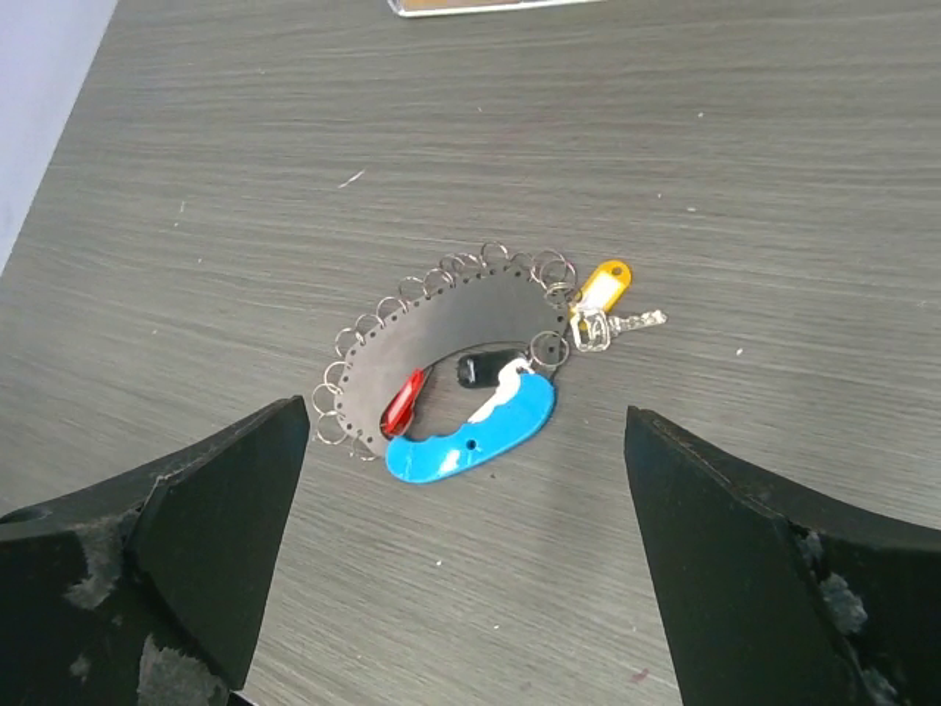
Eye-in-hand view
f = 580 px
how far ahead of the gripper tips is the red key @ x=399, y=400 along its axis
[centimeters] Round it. 13 cm.
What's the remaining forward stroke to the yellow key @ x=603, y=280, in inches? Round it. 7 in.
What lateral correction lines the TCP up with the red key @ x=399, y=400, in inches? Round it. 2 in left.
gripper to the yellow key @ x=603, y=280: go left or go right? Right.
